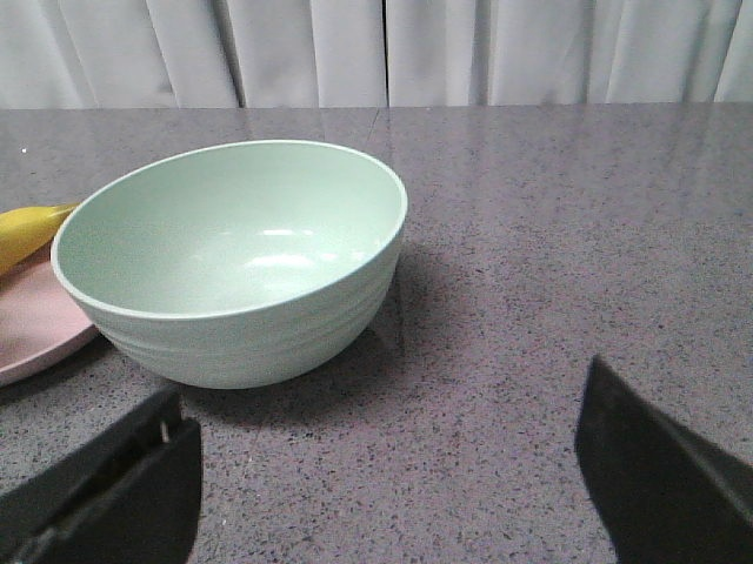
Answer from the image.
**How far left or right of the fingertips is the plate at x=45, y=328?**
left by 23.1 cm

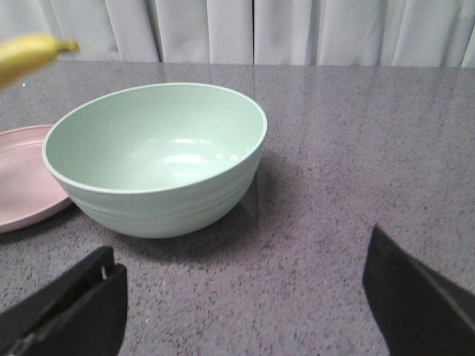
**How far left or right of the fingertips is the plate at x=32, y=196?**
left by 22.6 cm

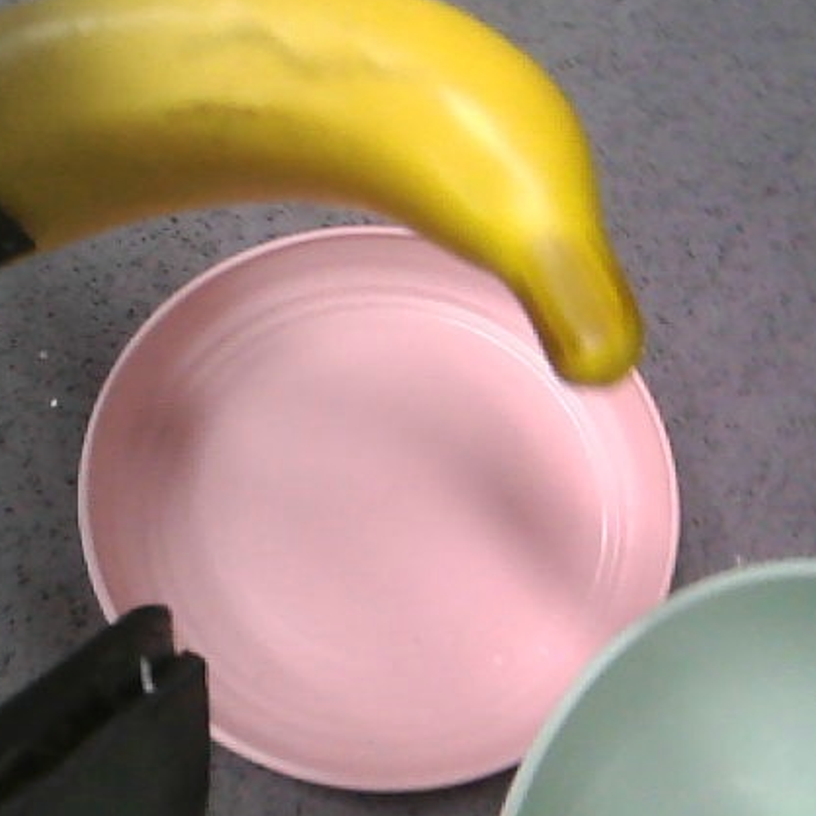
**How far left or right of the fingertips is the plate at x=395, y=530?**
left by 3.9 cm

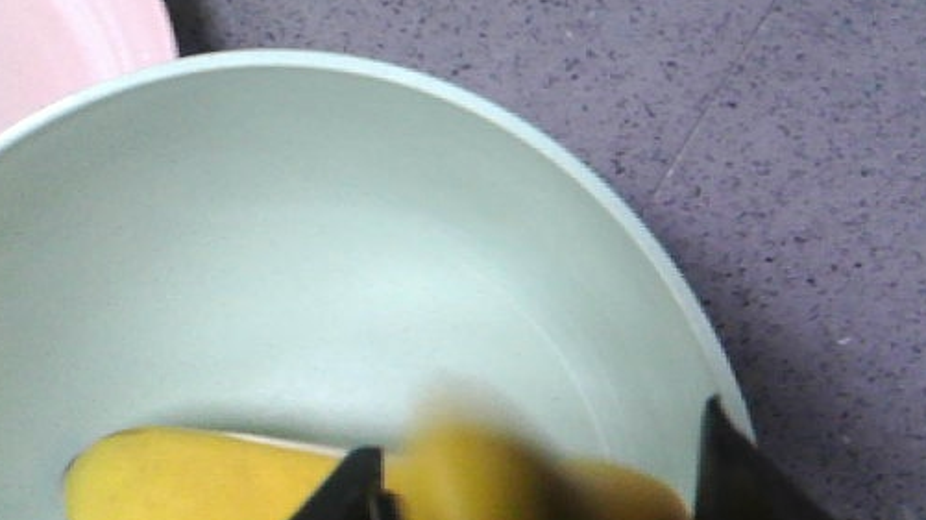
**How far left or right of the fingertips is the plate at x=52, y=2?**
left by 14.5 cm

